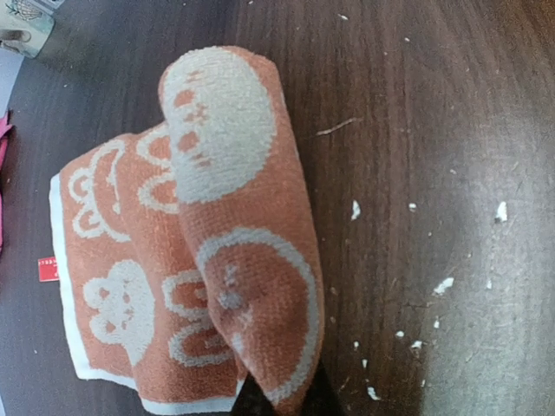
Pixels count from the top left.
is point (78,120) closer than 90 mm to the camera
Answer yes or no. No.
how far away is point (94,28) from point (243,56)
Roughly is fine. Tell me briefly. Estimated: 262 mm.
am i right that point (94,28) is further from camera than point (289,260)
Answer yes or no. Yes.
